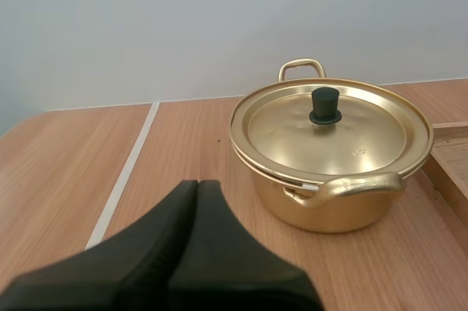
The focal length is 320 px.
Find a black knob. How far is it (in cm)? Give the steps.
Position in the image: (324, 105)
Edge pixels: (325, 86), (325, 124)
Span in the image = 124 − 86 = 38 px
Physical span ≈ 3.3 cm
Depth = focal length × physical span ÷ span in the image = 320 × 3.3 ÷ 38 = 27.8 cm
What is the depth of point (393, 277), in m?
0.23
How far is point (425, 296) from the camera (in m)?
0.21
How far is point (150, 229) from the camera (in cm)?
7.8
